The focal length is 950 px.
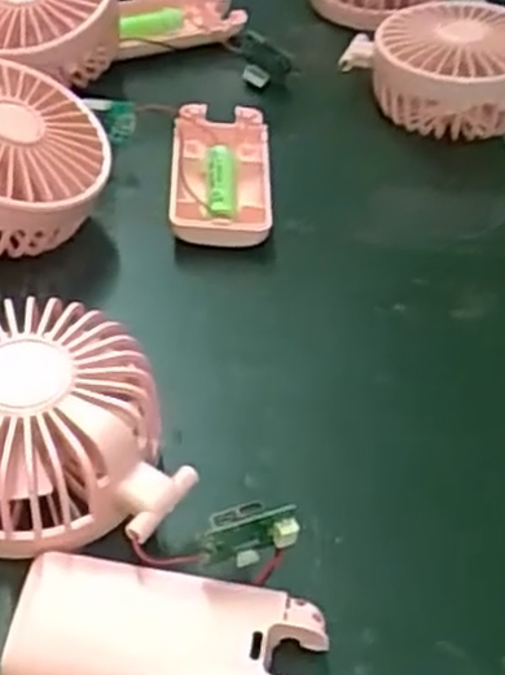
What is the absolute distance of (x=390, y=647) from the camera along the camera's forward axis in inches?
12.20

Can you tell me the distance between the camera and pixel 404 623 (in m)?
0.316

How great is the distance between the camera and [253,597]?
29.8 cm

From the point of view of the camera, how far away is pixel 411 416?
37.7 centimetres

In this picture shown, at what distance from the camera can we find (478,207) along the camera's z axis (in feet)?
1.519

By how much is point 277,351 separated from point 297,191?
0.343 ft

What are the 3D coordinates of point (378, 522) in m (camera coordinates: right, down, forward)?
(0.045, 0.066, 0.343)

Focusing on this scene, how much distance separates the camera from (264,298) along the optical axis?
1.359 ft

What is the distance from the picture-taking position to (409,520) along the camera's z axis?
345 millimetres

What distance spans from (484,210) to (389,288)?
0.079m

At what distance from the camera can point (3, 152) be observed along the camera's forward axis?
38.5cm

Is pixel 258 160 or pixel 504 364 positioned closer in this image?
pixel 504 364

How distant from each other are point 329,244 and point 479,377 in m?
0.094

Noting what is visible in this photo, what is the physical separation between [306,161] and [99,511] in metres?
0.241

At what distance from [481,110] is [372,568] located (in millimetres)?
267

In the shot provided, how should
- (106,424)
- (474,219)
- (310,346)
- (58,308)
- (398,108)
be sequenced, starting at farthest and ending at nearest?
(398,108) > (474,219) > (310,346) > (58,308) > (106,424)

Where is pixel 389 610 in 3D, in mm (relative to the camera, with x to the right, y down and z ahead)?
(46, 91, 320)

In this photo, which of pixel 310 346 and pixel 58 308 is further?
pixel 310 346

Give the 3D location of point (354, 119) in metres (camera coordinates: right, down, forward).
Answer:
(0.055, -0.117, 0.511)

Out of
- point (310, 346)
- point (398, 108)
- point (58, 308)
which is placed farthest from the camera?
point (398, 108)

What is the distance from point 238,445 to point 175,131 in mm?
171

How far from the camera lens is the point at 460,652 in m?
0.311

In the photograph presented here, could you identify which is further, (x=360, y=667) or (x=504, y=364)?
(x=504, y=364)
